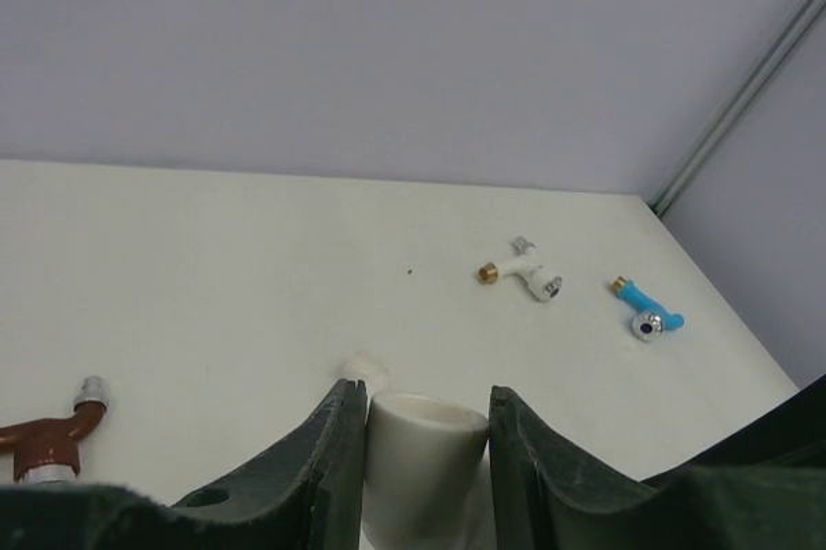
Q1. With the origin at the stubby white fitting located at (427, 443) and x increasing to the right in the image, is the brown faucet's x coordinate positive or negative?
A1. Negative.

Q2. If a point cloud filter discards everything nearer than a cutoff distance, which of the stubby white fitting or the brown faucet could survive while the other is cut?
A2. The brown faucet.

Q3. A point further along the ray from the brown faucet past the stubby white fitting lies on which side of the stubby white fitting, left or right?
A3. Right.

